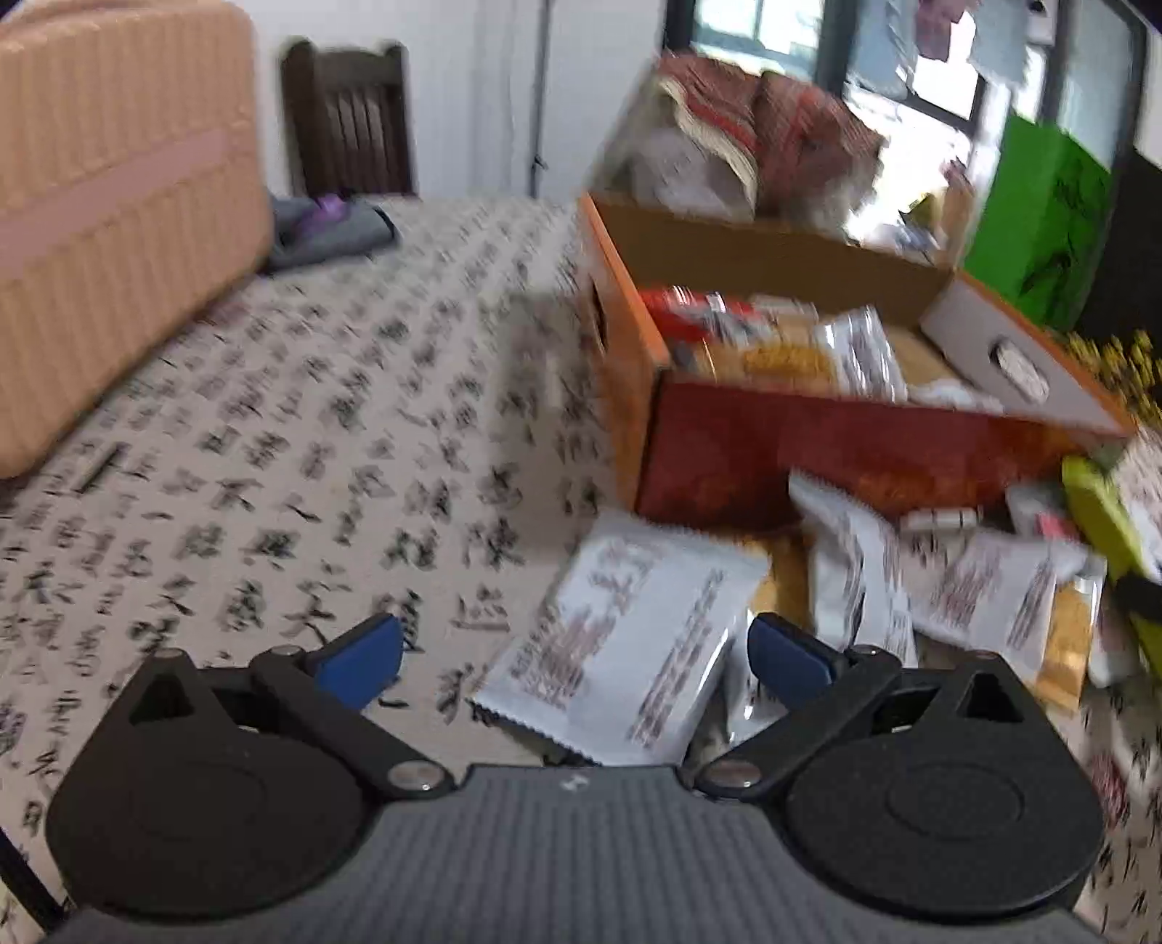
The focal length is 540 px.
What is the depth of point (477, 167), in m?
1.560
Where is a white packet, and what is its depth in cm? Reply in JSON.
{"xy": [615, 673], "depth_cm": 14.5}
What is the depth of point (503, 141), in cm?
144.4
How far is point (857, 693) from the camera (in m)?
0.076
